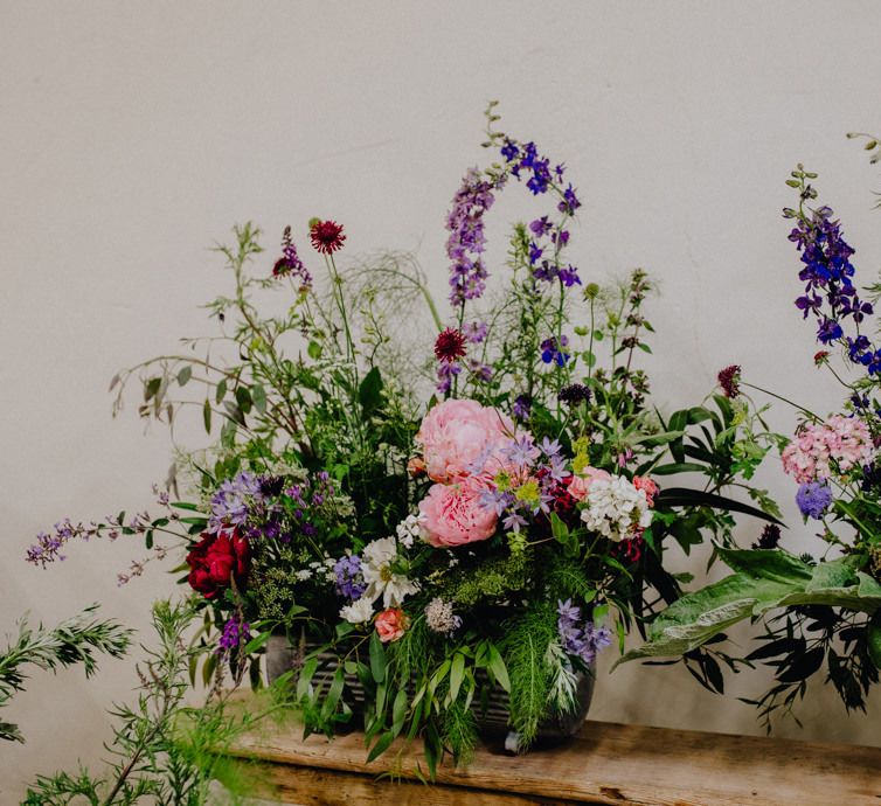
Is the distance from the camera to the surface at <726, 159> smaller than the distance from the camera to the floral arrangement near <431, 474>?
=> Nope
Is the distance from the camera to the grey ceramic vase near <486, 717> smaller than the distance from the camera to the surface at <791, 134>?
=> Yep
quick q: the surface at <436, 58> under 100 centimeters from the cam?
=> Nope
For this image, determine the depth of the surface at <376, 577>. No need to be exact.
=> 139 centimeters
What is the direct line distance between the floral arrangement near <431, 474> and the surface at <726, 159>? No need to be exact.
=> 58 centimeters
